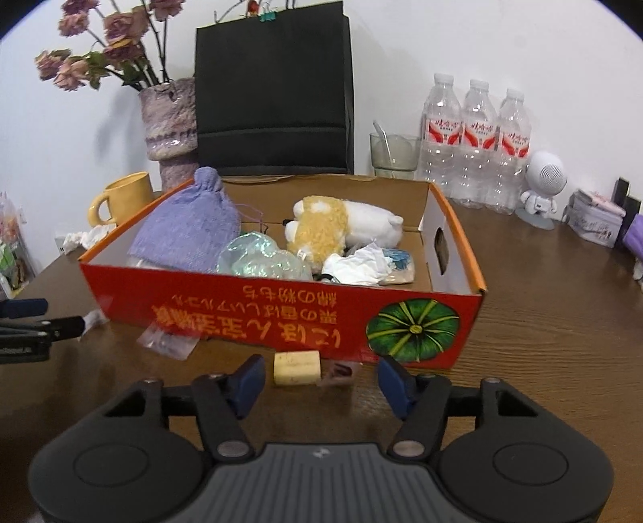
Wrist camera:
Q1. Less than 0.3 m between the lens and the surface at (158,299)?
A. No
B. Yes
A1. B

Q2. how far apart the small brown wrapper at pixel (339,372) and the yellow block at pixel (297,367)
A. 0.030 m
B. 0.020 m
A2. A

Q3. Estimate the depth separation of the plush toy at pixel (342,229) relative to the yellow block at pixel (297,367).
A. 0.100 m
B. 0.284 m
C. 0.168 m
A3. A

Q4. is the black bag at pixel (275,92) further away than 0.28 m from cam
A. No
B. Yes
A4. B

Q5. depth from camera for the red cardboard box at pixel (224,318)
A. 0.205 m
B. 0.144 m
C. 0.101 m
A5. A

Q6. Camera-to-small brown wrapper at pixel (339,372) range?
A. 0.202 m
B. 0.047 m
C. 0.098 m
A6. A

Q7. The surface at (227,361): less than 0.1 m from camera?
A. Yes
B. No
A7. B

